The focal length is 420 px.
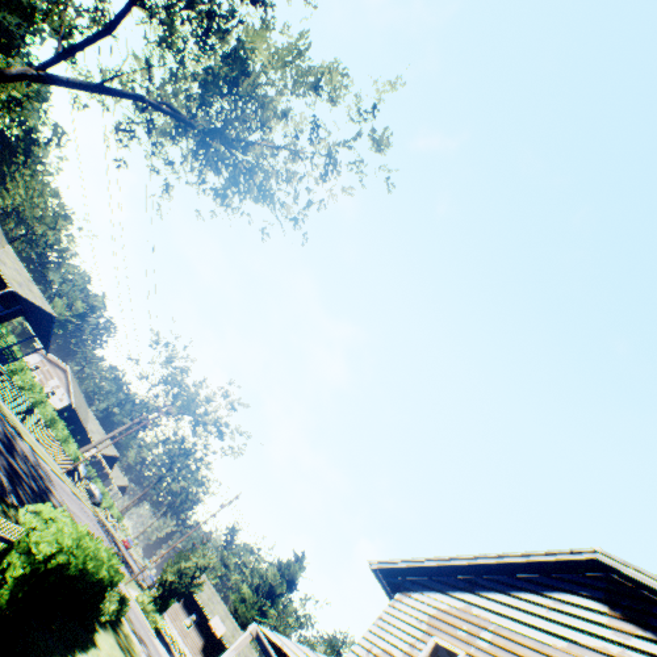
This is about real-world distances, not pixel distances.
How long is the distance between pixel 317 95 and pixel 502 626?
21.2 metres

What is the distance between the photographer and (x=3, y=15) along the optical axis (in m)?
61.3

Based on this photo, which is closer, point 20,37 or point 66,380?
point 66,380

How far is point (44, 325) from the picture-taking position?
132 ft

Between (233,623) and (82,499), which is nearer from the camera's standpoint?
(82,499)

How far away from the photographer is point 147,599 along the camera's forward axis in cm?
3421

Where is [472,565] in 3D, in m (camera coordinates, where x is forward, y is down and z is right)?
(11.41, 6.40, 3.80)

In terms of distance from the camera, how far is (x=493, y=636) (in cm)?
963

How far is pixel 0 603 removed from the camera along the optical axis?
6.41 meters

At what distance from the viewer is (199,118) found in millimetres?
23121

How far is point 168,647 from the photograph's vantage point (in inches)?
1530

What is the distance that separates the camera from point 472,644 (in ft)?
31.8

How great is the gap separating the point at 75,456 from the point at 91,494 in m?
18.5

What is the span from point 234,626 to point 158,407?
2758 cm

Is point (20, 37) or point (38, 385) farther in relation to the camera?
point (20, 37)

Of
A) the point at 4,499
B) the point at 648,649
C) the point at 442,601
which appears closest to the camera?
the point at 648,649

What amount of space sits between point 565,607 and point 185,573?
35.6m

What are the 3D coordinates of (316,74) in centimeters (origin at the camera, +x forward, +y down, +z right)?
(1988, -1176, -69)

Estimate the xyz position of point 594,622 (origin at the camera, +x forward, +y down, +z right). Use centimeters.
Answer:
(881, 602, 538)

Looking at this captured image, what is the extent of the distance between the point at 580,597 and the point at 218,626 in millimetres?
46481

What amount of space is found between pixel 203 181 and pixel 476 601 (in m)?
22.1

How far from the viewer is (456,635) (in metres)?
10.1

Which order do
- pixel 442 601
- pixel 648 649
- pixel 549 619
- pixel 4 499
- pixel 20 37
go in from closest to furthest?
1. pixel 648 649
2. pixel 549 619
3. pixel 442 601
4. pixel 4 499
5. pixel 20 37
